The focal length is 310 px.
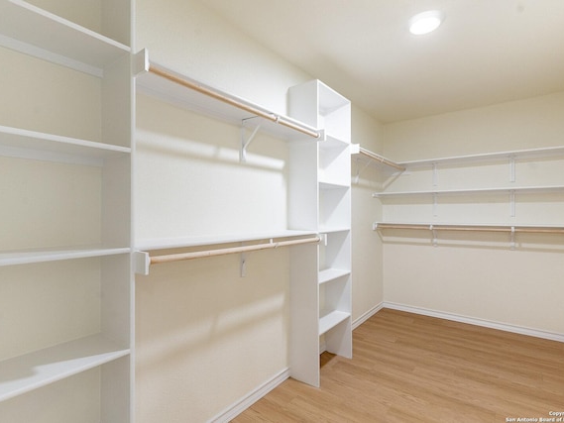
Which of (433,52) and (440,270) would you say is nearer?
(433,52)

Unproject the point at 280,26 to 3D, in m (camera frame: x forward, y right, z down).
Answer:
(2.03, -0.02, -1.21)

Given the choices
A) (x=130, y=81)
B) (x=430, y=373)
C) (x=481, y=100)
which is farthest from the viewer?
(x=481, y=100)

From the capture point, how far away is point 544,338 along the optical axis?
3.30m

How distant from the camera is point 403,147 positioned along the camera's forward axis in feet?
13.7

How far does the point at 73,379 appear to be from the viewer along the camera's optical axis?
1.21m

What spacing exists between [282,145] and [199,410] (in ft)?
5.99

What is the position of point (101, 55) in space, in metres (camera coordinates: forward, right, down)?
(1.19, -0.70, -0.60)

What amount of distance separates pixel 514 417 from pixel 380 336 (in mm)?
1344

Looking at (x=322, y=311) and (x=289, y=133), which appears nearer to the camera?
(x=289, y=133)

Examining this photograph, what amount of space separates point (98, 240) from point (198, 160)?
690 mm

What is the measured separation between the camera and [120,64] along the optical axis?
1.20m

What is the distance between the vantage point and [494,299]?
11.7ft

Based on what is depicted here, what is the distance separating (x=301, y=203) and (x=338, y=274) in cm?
74

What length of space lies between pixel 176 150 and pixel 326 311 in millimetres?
2010

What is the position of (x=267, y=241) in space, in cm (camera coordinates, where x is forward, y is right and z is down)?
(209, -10, 20)

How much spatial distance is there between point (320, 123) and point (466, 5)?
1.30m

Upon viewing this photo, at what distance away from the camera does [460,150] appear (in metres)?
3.76

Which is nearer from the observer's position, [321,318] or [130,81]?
[130,81]

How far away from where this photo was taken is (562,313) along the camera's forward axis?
3231 millimetres

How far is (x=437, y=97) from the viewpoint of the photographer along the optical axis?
11.0 feet

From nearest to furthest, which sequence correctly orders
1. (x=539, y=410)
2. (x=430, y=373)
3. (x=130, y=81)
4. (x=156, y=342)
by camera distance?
1. (x=130, y=81)
2. (x=156, y=342)
3. (x=539, y=410)
4. (x=430, y=373)

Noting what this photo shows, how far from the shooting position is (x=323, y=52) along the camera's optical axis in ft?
7.83
